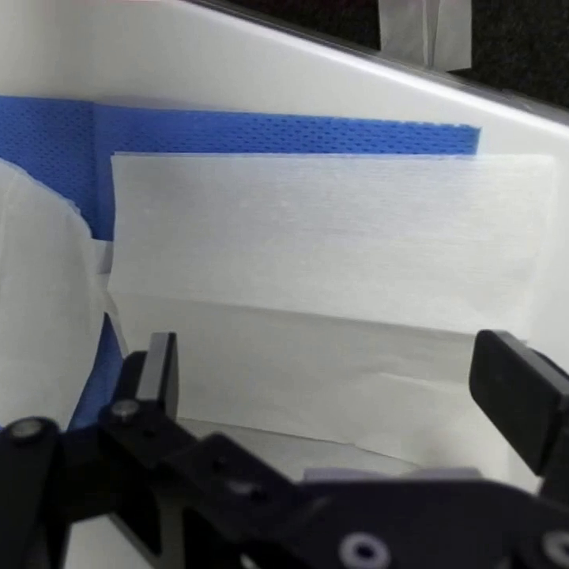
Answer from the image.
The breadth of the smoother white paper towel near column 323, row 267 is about 0.201m.
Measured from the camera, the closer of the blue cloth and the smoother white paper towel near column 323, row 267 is the smoother white paper towel.
